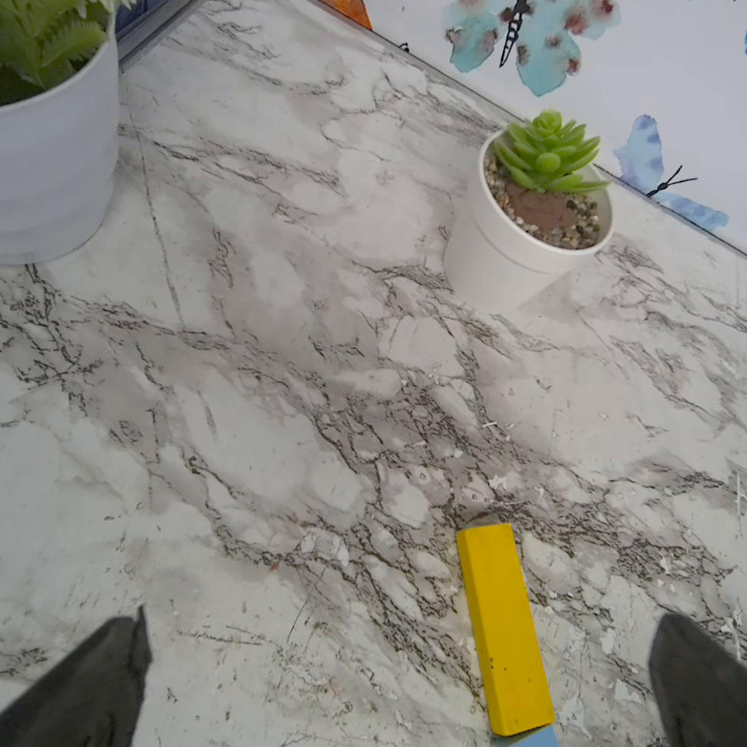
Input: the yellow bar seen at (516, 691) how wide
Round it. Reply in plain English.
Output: The yellow bar seen at (516, 691) has a width of 3 centimetres.
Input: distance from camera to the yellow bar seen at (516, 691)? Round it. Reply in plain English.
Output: Along the camera's viewing axis, the yellow bar seen at (516, 691) is 26 centimetres out.
